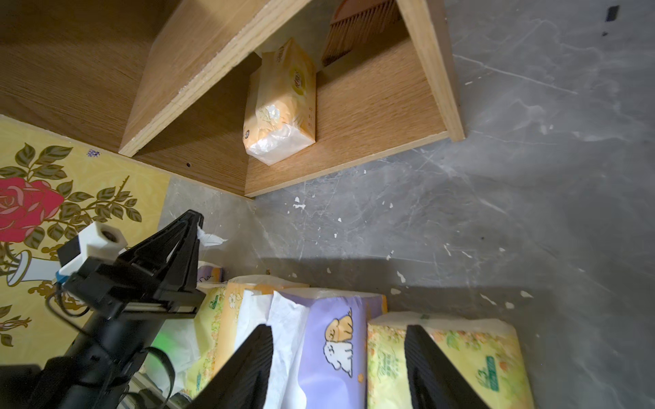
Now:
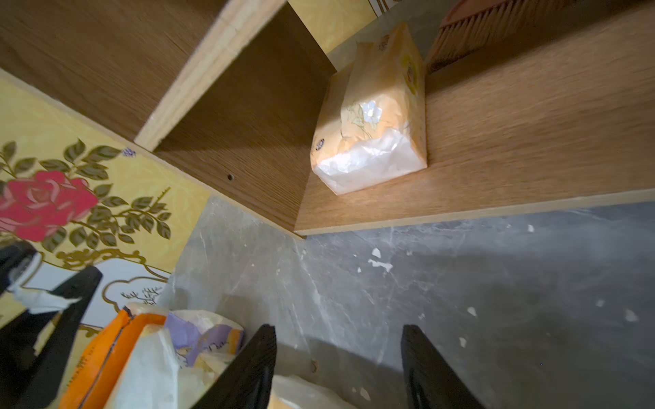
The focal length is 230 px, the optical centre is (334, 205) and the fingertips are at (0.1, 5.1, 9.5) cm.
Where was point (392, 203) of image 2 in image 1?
[299, 167]
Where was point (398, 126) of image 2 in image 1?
[289, 121]
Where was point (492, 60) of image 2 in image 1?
[349, 65]
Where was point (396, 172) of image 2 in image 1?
[298, 147]
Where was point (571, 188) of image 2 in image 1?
[371, 149]
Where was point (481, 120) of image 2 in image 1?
[342, 108]
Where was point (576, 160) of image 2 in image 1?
[375, 134]
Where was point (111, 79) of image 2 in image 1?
[92, 114]
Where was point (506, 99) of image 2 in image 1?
[354, 95]
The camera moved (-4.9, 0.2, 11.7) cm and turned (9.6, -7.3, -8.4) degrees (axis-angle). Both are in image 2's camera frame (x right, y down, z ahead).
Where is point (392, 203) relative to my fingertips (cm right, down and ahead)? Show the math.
Match in image 1: (299, 167)
Lens distortion: small
Corrected for the turn = (299, 167) rotated by (-9.6, 7.3, 8.4) degrees = (332, 204)
Shift in x = 332 - 392 = -60 px
Pixels from centre = 332 - 334 = -2 px
Depth = (focal length × move right - pixels from centre × move ahead) / shift = (230 × (-4.9) - (-2) × 11.7) / (-60) = (-1127 - (-23.4)) / (-60) = -1103.6 / (-60) = 18.4 cm
Right of the camera = (x - centre x) × depth / focal length = (392 - 334) × 18.4 / 230 = 4.6 cm
Down from the camera = (y - centre y) × depth / focal length = (203 - 205) × 18.4 / 230 = -0.2 cm
Offset = (right, down, depth) - fingertips = (4.6, -0.2, 18.4) - (0.1, 5.1, 9.5) = (4.5, -5.3, 8.9) cm
If I closed now, would that point be between the fingertips? no
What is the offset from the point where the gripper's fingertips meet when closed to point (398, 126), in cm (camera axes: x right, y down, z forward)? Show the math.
Match in image 1: (289, 121)
Lens distortion: small
Corrected for the turn = (289, 121) rotated by (-9.6, 7.3, 8.4) degrees = (329, 160)
Shift in x = 329 - 398 = -69 px
Pixels from centre = 329 - 334 = -5 px
Depth = (focal length × move right - pixels from centre × move ahead) / shift = (230 × (-4.9) - (-5) × 11.7) / (-69) = (-1127 - (-58.5)) / (-69) = -1068.5 / (-69) = 15.5 cm
Right of the camera ≈ 4.3 cm
Down from the camera ≈ -4.9 cm
Offset = (right, down, depth) - fingertips = (4.3, -4.9, 15.5) - (0.1, 5.1, 9.5) = (4.2, -10.0, 6.0) cm
If I closed now, would that point be between the fingertips? no
